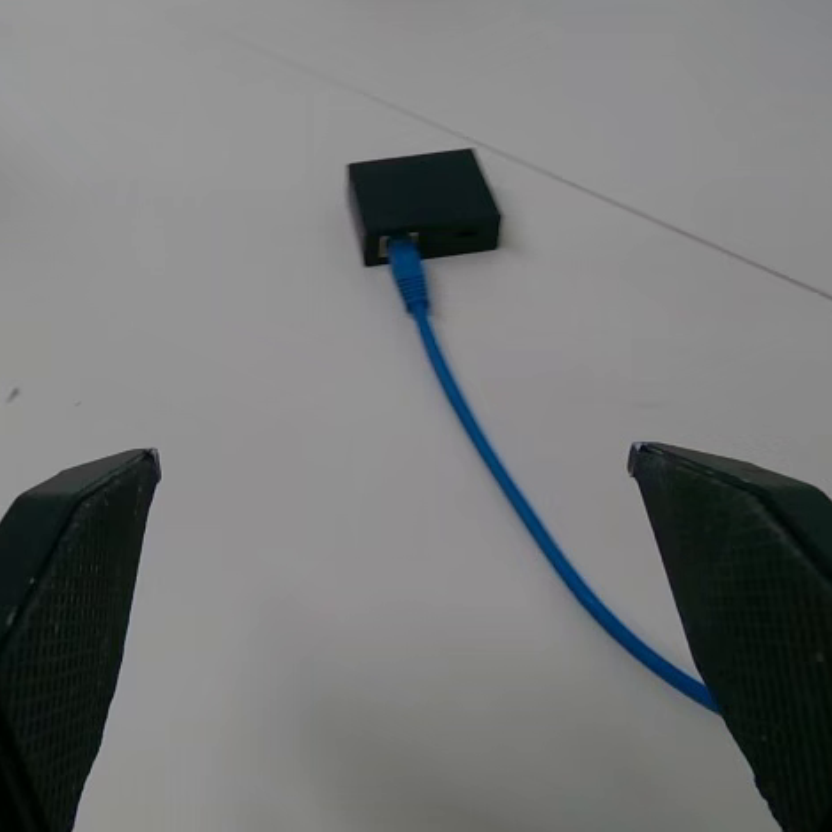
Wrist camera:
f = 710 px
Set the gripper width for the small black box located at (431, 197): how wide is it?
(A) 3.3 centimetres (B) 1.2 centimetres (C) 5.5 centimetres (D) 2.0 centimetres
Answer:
C
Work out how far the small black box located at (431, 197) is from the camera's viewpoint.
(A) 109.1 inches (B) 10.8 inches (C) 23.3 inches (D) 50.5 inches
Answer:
B
